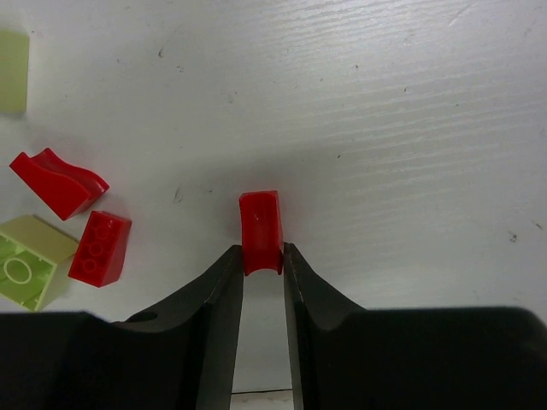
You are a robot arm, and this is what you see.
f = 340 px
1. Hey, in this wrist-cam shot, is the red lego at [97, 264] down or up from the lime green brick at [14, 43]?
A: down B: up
A
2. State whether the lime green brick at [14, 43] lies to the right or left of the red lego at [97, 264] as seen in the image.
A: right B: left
B
